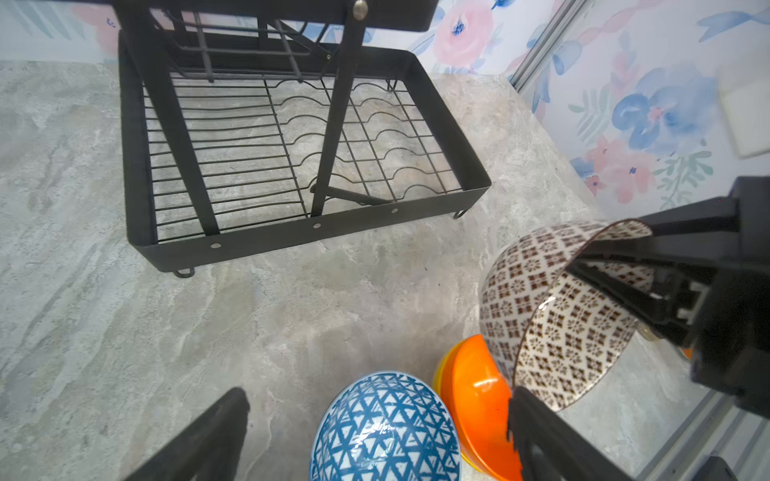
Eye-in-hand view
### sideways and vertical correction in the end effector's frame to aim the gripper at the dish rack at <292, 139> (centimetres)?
12.0 centimetres left and 4.2 centimetres up

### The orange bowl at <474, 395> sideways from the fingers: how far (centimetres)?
9.8 centimetres right

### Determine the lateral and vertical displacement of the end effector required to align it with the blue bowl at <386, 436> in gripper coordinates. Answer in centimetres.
0.9 centimetres right and 16.6 centimetres down

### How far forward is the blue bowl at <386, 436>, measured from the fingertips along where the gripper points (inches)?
3.3 inches

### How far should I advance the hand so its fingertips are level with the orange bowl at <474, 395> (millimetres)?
116 millimetres

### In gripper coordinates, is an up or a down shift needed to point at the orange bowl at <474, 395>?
down

